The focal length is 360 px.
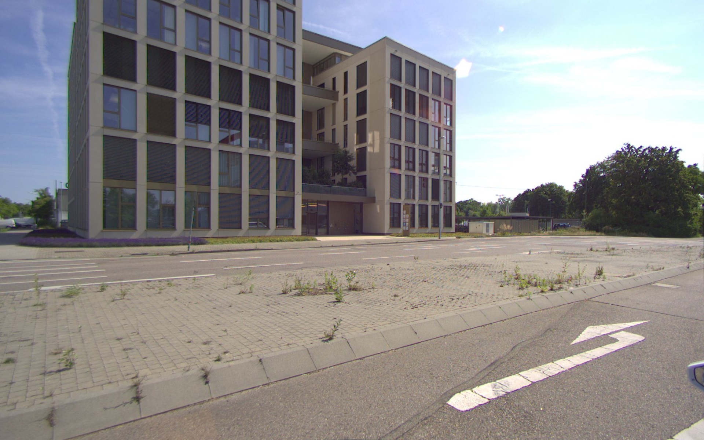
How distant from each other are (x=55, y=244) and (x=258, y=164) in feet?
53.1

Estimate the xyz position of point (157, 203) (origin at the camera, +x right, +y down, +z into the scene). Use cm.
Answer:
(-1543, -144, 2818)

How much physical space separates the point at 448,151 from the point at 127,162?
39.9 meters

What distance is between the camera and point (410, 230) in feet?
135

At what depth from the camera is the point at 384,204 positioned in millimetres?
43563

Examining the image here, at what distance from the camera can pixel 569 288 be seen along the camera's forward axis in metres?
7.23

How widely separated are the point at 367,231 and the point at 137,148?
83.1 feet

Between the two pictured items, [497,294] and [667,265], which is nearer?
[497,294]

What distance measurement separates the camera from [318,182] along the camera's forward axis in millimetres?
40613

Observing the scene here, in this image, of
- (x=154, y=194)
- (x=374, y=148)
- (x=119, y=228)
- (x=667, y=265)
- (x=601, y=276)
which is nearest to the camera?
(x=601, y=276)

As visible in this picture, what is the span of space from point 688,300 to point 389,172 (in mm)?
38301

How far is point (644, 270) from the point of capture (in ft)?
32.8

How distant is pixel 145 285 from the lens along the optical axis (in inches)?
253

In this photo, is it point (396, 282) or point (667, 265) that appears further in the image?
point (667, 265)

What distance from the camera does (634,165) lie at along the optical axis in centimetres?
5997

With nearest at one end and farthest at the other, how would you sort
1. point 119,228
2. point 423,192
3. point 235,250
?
point 235,250 → point 119,228 → point 423,192

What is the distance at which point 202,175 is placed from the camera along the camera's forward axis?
3002 cm

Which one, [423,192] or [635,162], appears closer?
[423,192]

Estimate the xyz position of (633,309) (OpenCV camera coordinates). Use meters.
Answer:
(4.72, 1.41, 6.11)

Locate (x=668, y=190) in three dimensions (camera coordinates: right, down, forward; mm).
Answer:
(50372, -4913, 57980)

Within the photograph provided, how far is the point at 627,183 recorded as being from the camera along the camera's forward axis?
201ft

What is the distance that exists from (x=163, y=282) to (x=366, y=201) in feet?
130

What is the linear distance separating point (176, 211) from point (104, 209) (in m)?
4.74
